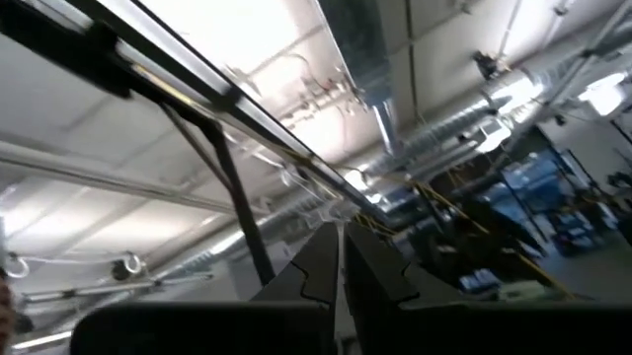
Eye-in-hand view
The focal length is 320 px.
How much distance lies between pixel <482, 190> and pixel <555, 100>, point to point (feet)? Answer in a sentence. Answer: The straight-line distance between pixel <482, 190> and pixel <555, 100> is 5 feet.
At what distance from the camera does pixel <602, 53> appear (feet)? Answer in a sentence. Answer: Pixel <602, 53> has a depth from the camera of 11 feet.
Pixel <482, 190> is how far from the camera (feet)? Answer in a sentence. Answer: Pixel <482, 190> has a depth from the camera of 17 feet.
